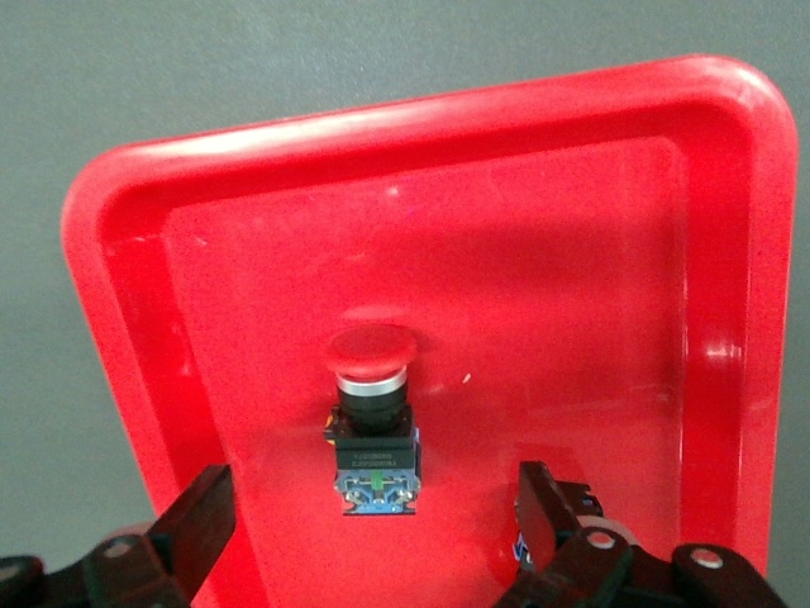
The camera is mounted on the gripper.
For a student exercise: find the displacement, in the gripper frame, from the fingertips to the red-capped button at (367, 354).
0.6 cm left, 4.2 cm up, 3.2 cm forward

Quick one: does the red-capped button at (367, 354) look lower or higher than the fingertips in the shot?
higher

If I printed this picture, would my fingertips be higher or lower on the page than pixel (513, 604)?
higher

